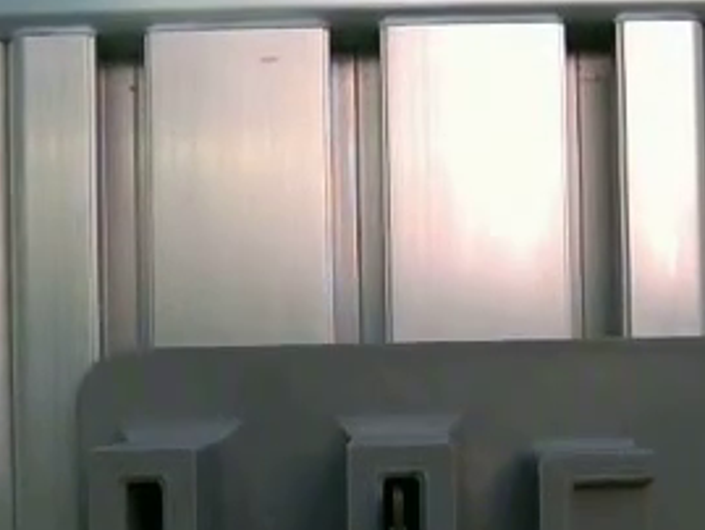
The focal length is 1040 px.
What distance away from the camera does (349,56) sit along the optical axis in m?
0.18

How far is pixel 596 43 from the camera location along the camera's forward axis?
0.597ft

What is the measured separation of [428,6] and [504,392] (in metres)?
0.07

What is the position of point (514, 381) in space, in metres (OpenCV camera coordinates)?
(0.026, 0.019, 0.165)

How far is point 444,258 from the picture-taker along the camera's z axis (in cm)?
17.3

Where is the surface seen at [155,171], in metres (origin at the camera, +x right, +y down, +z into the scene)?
(-0.033, -0.015, 0.175)

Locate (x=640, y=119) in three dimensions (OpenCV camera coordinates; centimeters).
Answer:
(4.8, -2.4, 17.6)

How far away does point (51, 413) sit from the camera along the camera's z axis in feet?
0.56

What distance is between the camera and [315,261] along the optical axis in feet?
0.57

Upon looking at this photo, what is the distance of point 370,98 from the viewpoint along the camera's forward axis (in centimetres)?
18.0

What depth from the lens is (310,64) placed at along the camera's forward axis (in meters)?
0.18

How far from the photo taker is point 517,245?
0.17 metres

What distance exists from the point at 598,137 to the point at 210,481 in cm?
8.7

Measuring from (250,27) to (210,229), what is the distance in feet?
0.11

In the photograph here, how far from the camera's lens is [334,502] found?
163mm

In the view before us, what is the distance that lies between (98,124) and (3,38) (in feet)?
0.07
